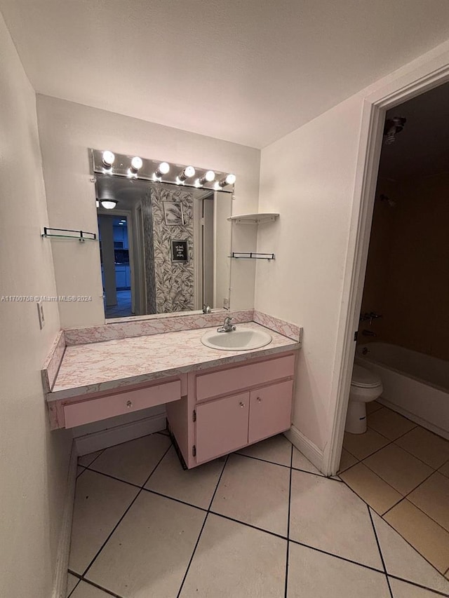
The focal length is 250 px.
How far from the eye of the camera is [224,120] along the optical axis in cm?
158

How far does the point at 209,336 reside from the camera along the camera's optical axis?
5.91ft

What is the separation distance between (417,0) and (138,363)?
1793 mm

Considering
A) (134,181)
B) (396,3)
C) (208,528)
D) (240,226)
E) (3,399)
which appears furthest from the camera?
(240,226)

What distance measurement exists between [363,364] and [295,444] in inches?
47.0

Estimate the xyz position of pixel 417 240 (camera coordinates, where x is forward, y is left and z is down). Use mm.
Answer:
(2738, -2110, -638)

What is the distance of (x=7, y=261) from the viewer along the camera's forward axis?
2.50 ft

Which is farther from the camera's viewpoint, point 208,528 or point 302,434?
point 302,434

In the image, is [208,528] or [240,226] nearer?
[208,528]

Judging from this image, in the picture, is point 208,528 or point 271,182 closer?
point 208,528

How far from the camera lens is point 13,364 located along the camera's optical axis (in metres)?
0.74

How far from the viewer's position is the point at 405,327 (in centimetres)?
292

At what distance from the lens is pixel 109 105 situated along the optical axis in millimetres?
1438

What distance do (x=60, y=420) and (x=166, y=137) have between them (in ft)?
5.79

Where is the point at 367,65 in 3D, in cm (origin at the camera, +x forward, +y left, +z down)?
(111, -64, -104)

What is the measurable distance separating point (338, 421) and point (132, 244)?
5.78 ft

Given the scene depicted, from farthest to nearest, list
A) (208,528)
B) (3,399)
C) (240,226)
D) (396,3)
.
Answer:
(240,226) → (208,528) → (396,3) → (3,399)

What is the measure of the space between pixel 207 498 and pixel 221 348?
2.86 feet

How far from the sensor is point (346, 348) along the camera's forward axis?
1.46 metres

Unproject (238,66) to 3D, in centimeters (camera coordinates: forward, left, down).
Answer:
(112, -6, -104)

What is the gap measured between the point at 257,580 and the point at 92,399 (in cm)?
109

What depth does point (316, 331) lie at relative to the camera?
162 centimetres

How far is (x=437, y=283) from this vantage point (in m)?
2.62
